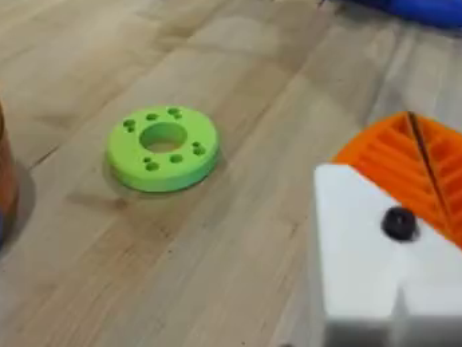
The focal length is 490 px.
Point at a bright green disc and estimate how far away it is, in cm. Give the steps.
Position in the image: (162, 145)
Opposite edges: (107, 148), (217, 148)
Size in the image = 217 - 107 = 110 px
Real size ≈ 8.5 cm
Depth = focal length × real size / size in the image = 490 × 8.5 / 110 = 37.9 cm
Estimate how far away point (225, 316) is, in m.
0.299
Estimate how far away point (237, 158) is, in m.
0.410
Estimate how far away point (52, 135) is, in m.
0.416
